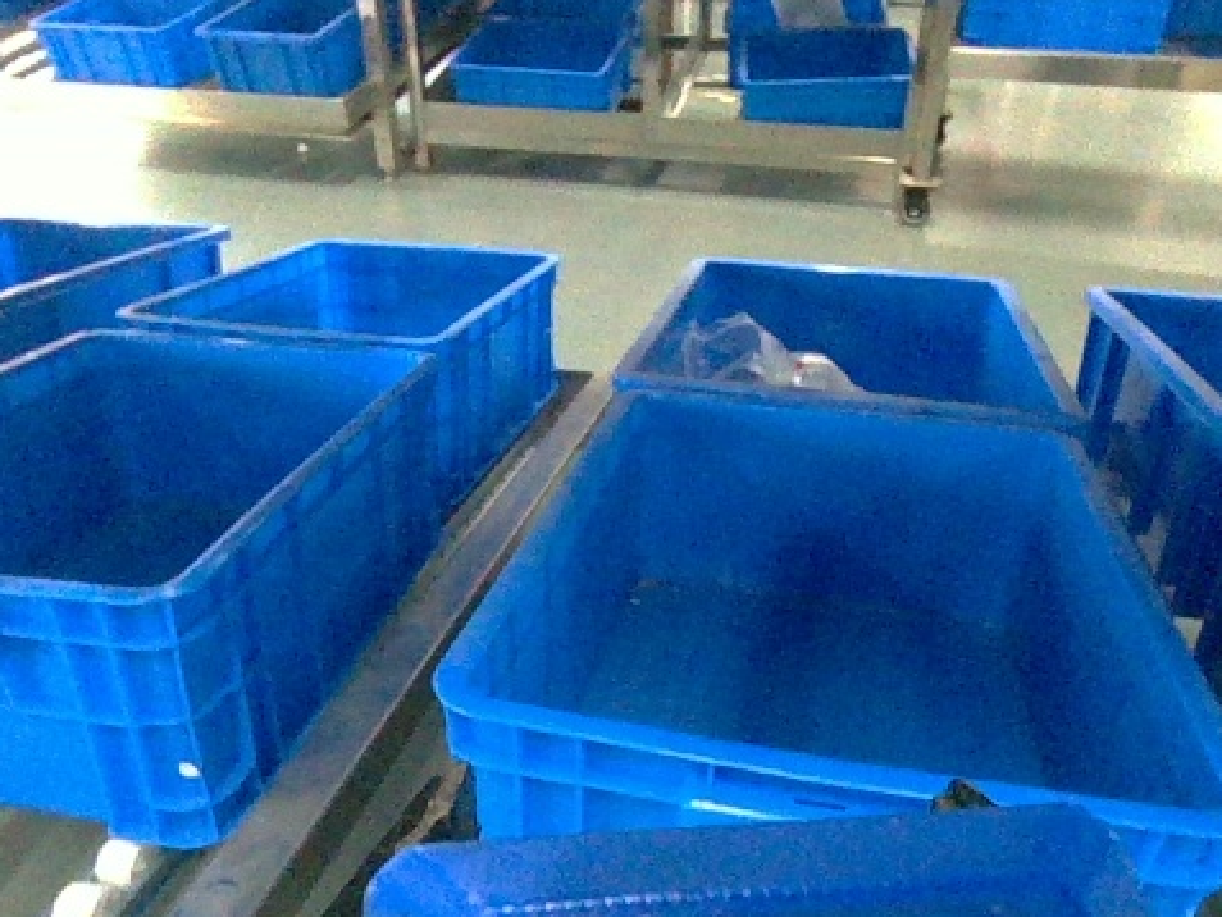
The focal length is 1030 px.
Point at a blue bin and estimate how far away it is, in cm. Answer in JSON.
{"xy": [774, 608], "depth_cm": 80.0}
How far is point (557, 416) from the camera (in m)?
1.190
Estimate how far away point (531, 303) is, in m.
1.142
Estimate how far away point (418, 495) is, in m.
0.831
